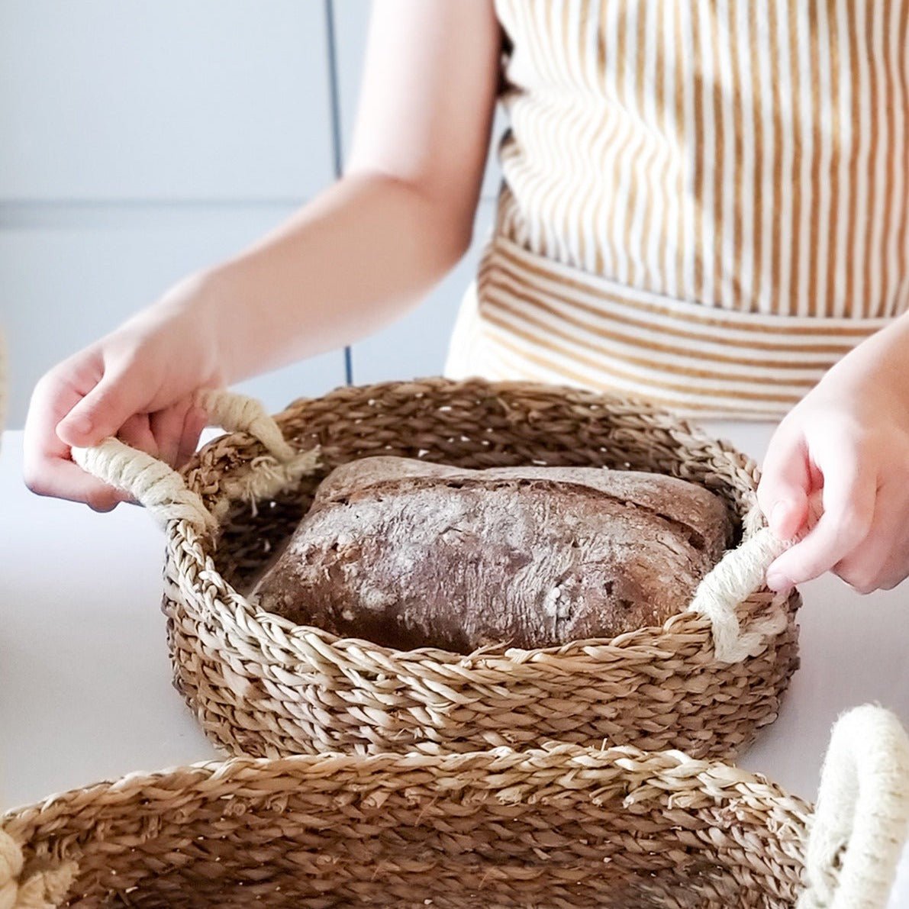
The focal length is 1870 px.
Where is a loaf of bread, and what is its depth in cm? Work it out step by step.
Position in the image: (494, 556)
Opposite edges: (261, 577), (726, 541)
Size in the image = sqrt((726 - 261)^2 + (577 - 541)^2) = 466 px
True size: about 20.8 cm
Distance = focal length * true size / size in the image = 1870 * 20.8 / 466 = 83.5 cm
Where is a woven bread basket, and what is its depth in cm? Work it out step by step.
Position in the image: (450, 690)
Opposite edges: (74, 456), (794, 630)
Size in the image = sqrt((794 - 74)^2 + (630 - 456)^2) = 741 px
True size: about 31.1 cm
Distance = focal length * true size / size in the image = 1870 * 31.1 / 741 = 78.5 cm
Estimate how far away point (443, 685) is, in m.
0.736
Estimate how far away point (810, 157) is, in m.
1.135
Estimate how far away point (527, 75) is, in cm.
121.7
